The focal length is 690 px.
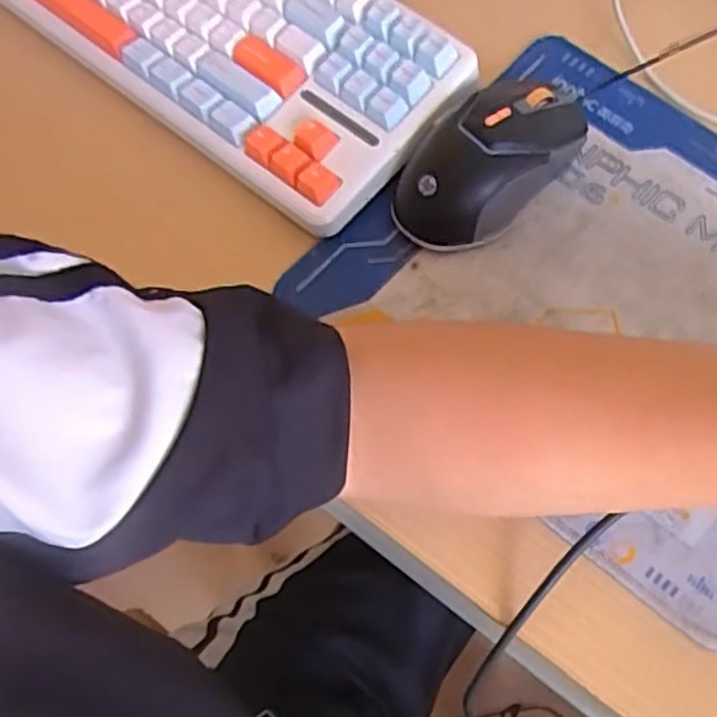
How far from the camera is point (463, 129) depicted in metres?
0.385

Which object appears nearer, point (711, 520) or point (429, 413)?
point (429, 413)

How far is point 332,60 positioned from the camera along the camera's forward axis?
16.89 inches

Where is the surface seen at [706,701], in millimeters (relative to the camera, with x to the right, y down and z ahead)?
(153, 151, 264)

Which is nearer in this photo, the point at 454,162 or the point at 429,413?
the point at 429,413

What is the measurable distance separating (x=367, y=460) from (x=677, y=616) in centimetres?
15.8

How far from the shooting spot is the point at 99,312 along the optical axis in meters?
0.253

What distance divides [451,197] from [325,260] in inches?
2.99

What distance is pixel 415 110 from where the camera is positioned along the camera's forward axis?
40.9 centimetres

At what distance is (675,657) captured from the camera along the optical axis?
0.896ft

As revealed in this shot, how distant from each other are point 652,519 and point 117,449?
228 mm

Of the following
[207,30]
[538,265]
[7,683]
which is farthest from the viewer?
[207,30]

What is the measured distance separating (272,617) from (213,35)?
0.378 metres

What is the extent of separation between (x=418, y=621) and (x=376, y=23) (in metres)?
0.384

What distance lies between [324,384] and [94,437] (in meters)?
0.078

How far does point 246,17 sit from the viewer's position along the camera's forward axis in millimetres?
457

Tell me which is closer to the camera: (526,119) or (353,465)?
(353,465)

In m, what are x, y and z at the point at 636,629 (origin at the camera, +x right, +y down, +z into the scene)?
(0.125, 0.122, 0.282)

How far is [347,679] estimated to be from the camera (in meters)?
0.483

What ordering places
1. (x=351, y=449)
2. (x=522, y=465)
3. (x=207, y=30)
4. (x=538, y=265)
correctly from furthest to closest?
(x=207, y=30) → (x=538, y=265) → (x=351, y=449) → (x=522, y=465)

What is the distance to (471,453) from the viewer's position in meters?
0.260

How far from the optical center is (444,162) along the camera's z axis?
385 mm

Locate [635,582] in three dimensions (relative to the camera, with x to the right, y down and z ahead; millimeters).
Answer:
(128, 103, 292)
